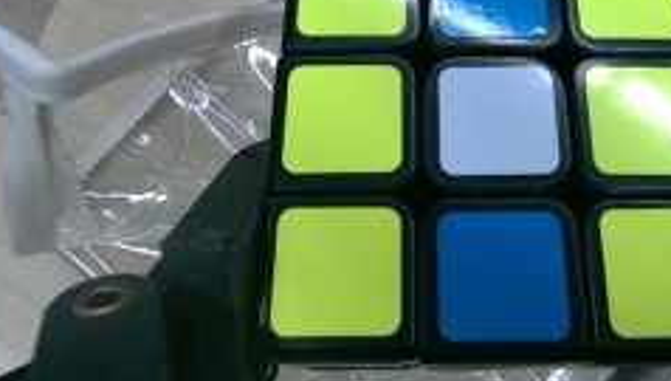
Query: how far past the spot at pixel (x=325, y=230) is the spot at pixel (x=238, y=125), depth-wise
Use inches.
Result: 9.7
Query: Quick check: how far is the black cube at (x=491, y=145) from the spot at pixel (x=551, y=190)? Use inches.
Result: 0.4
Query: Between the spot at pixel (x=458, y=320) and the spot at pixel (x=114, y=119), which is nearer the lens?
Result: spot at pixel (x=458, y=320)
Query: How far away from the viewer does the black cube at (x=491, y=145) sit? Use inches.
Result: 3.1
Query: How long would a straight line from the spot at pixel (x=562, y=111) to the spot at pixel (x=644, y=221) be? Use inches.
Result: 0.7
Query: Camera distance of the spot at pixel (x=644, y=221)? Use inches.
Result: 2.8
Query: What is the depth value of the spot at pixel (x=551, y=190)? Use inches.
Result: 3.0
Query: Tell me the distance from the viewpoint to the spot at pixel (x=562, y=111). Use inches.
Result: 3.1
